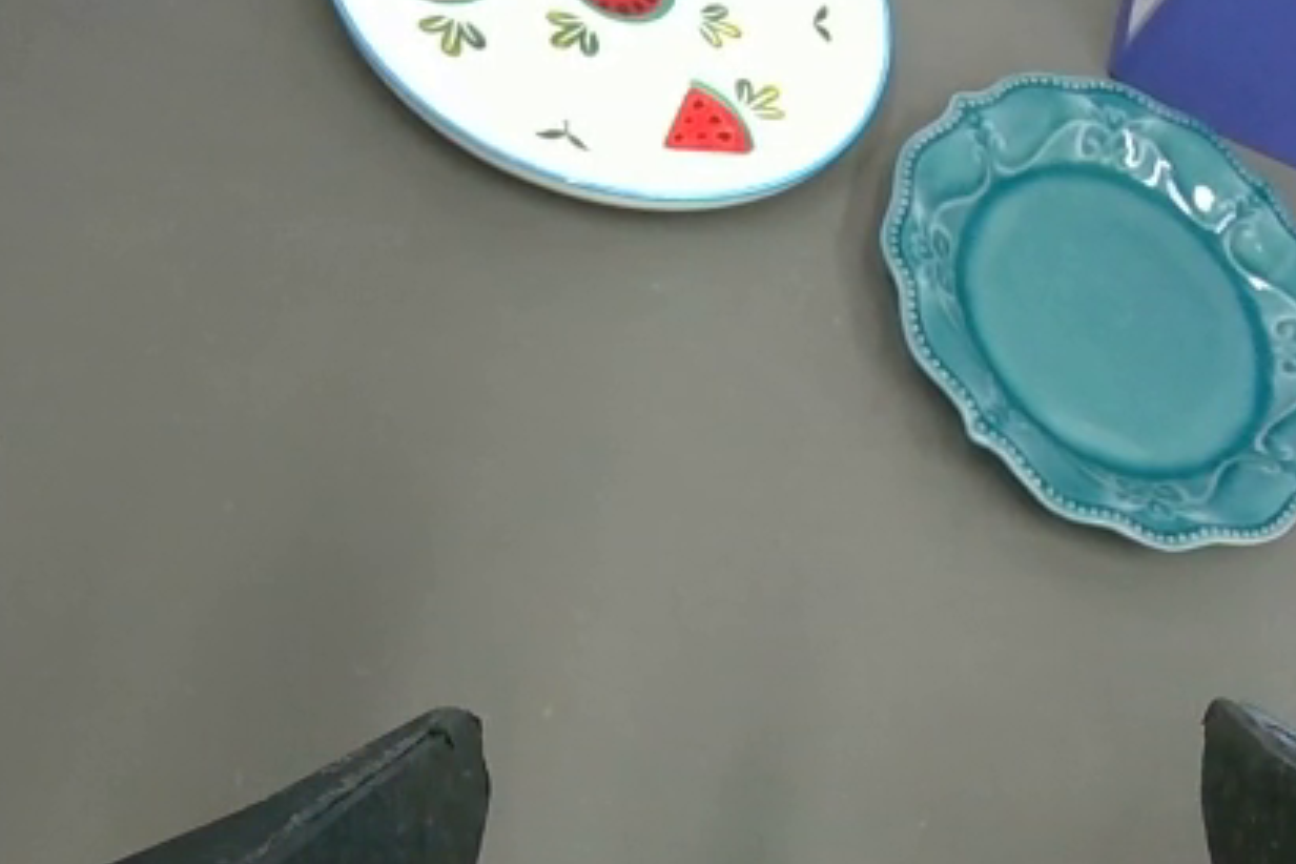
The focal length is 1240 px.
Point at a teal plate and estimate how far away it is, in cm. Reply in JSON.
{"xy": [1117, 304], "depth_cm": 47.9}
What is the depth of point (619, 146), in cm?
42.4
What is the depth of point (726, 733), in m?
0.371
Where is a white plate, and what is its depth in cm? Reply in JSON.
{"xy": [657, 29], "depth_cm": 44.8}
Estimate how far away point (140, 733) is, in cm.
31.6
